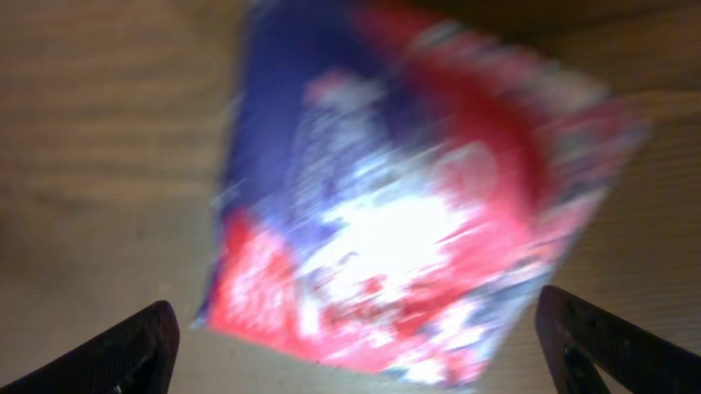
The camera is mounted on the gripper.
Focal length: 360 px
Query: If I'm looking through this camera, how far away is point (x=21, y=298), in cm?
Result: About 21.1 cm
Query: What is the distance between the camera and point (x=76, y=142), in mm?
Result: About 170 mm
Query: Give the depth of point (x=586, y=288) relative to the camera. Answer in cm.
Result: About 18.6 cm
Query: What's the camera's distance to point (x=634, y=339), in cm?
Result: About 6.5 cm
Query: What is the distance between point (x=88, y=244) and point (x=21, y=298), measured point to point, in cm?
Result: About 6.6 cm
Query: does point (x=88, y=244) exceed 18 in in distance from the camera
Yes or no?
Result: No
